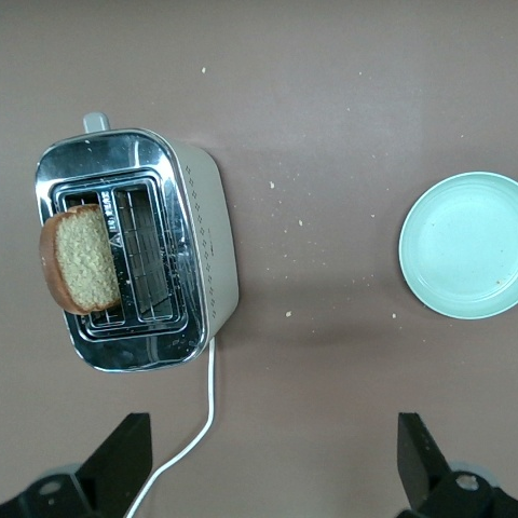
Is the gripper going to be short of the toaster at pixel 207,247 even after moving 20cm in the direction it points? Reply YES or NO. YES.
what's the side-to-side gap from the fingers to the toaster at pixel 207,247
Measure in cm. Left: 9.3cm.
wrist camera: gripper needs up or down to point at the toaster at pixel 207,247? Up.
